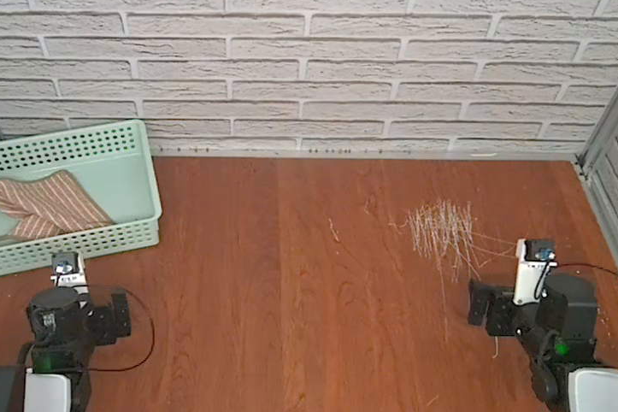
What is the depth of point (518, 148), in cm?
126.5
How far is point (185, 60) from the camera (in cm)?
110.2
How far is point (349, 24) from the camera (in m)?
1.05
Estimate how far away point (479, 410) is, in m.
0.91
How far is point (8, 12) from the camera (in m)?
1.03
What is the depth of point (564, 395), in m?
0.69
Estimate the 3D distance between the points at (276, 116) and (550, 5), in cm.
50.8
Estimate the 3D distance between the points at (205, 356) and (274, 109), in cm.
49.3
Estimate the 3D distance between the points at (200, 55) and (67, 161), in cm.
34.4
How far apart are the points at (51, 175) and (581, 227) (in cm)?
99.0
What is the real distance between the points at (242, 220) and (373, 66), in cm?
36.5
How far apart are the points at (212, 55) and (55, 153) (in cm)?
35.5
